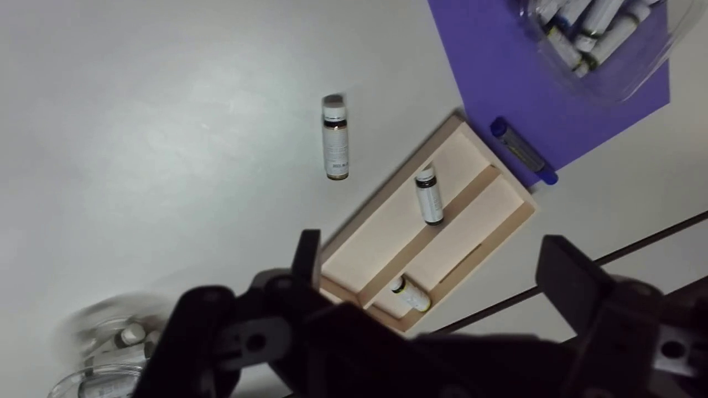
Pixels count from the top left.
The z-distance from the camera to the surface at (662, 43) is 47.6 centimeters.
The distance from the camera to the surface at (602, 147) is 54.2 centimeters.
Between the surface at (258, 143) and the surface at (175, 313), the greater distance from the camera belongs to the surface at (258, 143).
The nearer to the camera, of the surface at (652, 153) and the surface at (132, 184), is the surface at (132, 184).
